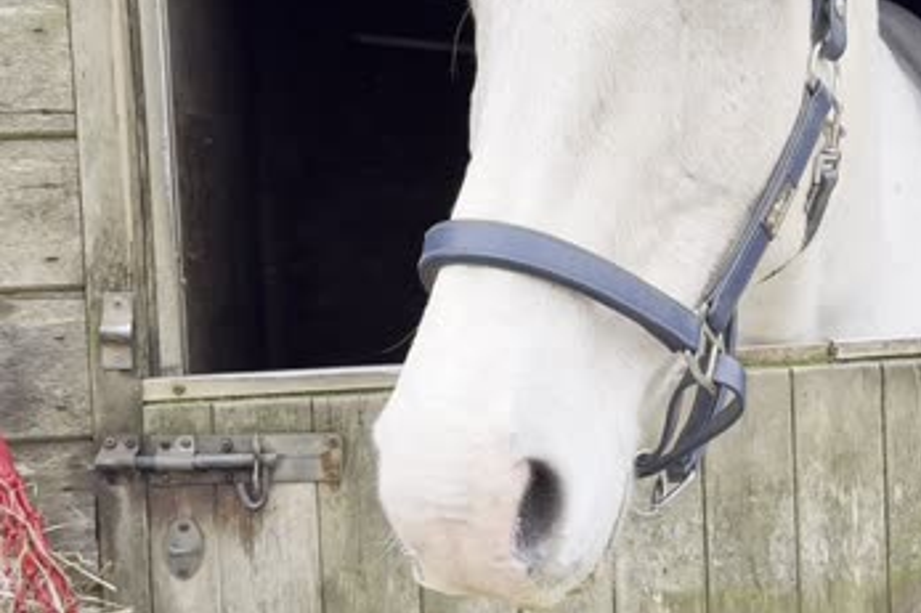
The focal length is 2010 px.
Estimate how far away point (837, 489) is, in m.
2.25
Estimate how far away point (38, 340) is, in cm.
223.7
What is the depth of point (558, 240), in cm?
151.6
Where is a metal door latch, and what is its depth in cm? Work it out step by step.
Pixel: (226, 460)
Opposite edges: (96, 457), (341, 463)
Size in pixels = √((341 − 96)² + (463 − 457)²) = 245 px
Physical size ≈ 27.0 cm
Depth = focal length × physical size / size in pixels = 2010 × 27.0 / 245 = 221.5 cm
